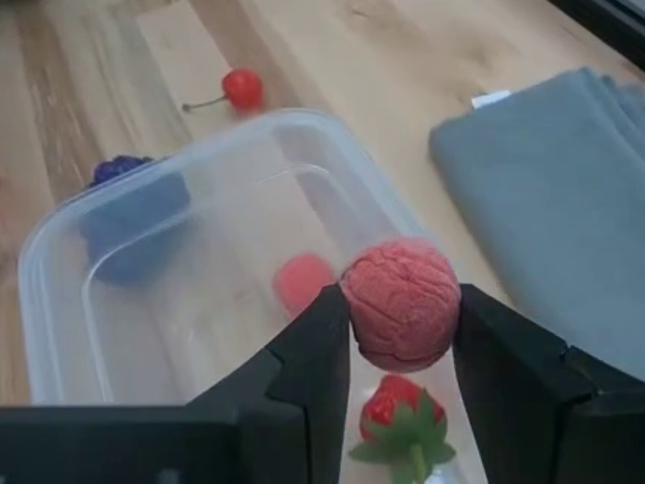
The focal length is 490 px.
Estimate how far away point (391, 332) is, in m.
0.101
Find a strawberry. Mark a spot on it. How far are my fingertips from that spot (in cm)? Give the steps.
Where the fingertips would meet: at (402, 302), depth ~ 10.9 cm
Strawberry: at (403, 424), depth ~ 17.5 cm
Forward = object depth - fingertip depth = 17.5 - 10.9 = 6.6 cm
Right of the fingertips ~ 0.7 cm
Down from the fingertips ~ 5.6 cm
Straight-line distance = sqrt(forward**2 + right**2 + down**2) = sqrt(6.6**2 + 0.7**2 + 5.6**2) = 8.7 cm
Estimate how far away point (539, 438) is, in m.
0.068
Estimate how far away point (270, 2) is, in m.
0.377
